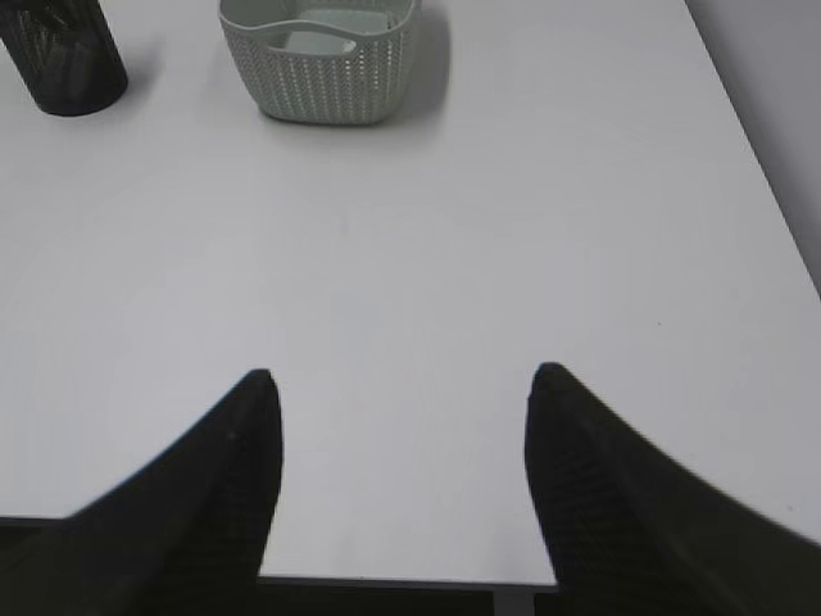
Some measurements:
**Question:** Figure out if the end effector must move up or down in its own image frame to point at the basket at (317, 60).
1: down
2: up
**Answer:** 2

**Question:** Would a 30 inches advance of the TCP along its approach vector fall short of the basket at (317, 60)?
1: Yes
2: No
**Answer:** 2

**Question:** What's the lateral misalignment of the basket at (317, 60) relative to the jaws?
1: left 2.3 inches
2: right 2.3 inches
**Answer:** 1

